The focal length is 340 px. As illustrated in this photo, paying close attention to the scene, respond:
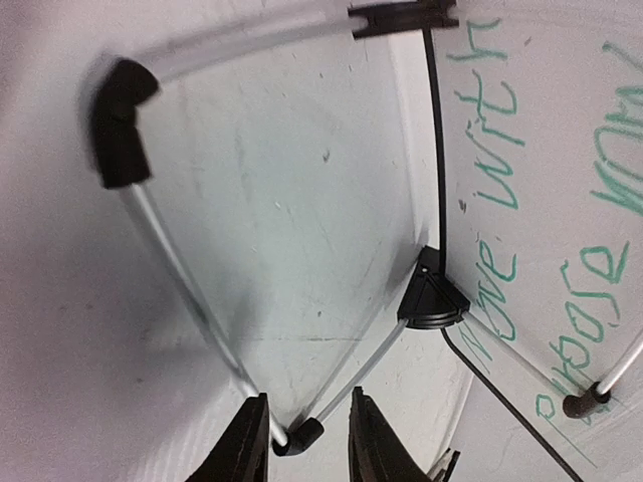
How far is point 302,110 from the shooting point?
11.8 cm

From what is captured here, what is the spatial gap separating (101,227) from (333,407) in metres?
0.148

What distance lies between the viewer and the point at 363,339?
0.180 m

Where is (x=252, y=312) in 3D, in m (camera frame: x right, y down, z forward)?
(-0.020, 0.026, 0.112)

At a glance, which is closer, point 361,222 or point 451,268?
point 361,222

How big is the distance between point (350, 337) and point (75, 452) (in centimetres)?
13.4

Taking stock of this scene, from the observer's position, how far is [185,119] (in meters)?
0.082

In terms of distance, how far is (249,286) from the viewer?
10.9 centimetres

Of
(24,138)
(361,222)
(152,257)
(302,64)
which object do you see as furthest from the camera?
(361,222)

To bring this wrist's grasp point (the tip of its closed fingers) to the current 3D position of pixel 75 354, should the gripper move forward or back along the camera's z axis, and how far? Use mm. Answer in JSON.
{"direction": "back", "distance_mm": 29}

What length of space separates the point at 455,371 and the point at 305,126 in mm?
476

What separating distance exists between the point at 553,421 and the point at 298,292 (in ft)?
0.507

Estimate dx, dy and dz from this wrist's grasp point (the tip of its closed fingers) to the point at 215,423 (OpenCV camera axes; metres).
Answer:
(-0.034, 0.013, 0.009)

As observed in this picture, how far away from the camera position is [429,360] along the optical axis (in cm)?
31.1

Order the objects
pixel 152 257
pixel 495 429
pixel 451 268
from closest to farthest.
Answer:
pixel 152 257 → pixel 451 268 → pixel 495 429

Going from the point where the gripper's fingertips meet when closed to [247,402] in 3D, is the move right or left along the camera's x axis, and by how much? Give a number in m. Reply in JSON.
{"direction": "left", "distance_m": 0.018}

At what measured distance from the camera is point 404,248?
209mm

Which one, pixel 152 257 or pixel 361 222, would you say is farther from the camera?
pixel 361 222

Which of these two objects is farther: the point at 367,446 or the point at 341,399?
the point at 341,399

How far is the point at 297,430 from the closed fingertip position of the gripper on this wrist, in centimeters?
6.1

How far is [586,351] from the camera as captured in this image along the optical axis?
105 millimetres

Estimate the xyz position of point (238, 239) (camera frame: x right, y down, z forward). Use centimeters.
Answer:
(-2.3, 0.1, 10.3)

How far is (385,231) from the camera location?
183 millimetres

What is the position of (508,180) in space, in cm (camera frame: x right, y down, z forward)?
(7.9, -2.2, 12.1)

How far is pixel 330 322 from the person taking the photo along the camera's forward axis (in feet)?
0.497

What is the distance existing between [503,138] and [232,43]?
10.2 centimetres

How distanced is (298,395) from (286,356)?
25 millimetres
